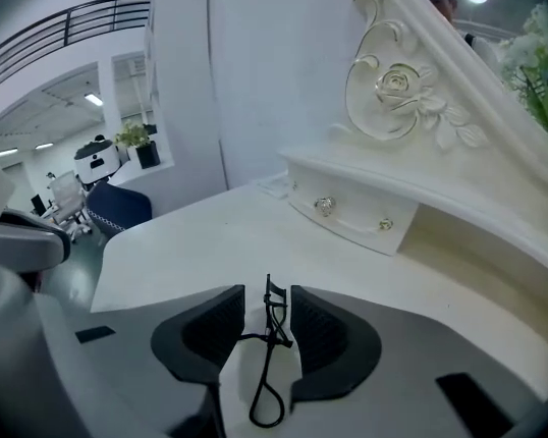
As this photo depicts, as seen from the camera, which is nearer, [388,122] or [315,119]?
[388,122]

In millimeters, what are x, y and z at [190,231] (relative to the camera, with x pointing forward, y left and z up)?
(210, 121, -20)

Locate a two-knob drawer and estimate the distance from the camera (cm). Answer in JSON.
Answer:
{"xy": [355, 215], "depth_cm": 15.7}

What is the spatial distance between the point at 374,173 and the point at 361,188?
0.022 m

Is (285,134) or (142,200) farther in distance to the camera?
(142,200)

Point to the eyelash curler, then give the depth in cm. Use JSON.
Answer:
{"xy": [271, 338], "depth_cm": 9.2}

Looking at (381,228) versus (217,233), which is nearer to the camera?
(381,228)

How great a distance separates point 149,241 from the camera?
19.0 cm

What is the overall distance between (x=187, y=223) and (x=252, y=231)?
109 millimetres

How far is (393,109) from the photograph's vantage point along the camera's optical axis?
5.95 inches

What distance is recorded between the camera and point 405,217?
0.122 m

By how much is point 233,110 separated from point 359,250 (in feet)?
2.122

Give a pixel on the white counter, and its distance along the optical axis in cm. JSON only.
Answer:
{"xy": [182, 243], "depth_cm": 18.9}

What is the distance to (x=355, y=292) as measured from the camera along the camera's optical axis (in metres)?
0.126

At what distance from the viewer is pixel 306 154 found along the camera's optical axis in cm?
18.6

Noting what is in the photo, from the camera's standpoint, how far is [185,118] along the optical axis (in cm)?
56.3

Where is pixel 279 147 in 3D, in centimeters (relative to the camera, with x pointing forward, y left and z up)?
(42.5, -1.7, 21.1)

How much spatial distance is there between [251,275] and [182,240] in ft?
0.374

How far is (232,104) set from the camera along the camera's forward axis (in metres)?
0.513

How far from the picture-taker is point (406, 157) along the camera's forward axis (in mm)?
171
